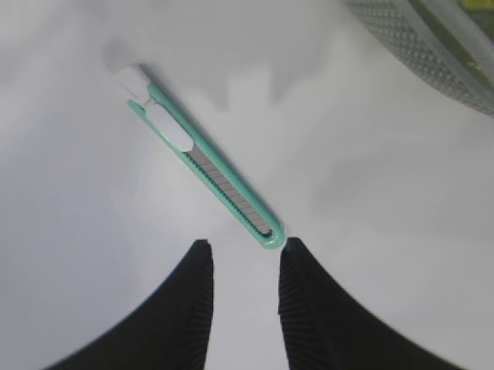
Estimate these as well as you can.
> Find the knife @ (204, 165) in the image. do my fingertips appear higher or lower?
Lower.
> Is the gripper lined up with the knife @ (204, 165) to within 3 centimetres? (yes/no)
Yes.
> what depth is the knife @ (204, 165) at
Approx. 19.5 centimetres.
